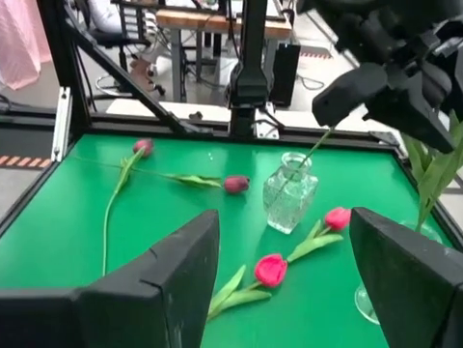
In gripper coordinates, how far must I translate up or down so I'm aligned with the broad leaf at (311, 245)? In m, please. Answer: 0.22 down
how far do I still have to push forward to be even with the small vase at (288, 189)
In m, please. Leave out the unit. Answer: 0.33
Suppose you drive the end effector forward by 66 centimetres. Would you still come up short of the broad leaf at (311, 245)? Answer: nope
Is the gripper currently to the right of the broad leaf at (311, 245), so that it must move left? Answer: nope
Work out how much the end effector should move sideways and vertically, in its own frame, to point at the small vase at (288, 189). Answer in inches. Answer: 2 to the right / 5 down
